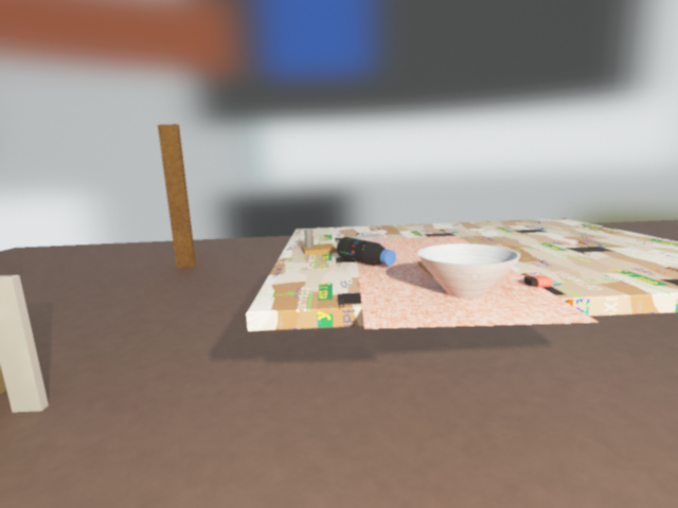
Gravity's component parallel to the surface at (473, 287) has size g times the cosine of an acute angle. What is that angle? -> ~39°
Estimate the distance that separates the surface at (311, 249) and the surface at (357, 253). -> ~7 inches
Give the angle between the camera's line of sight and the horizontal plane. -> ~12°
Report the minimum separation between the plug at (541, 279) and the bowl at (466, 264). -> ~2 inches
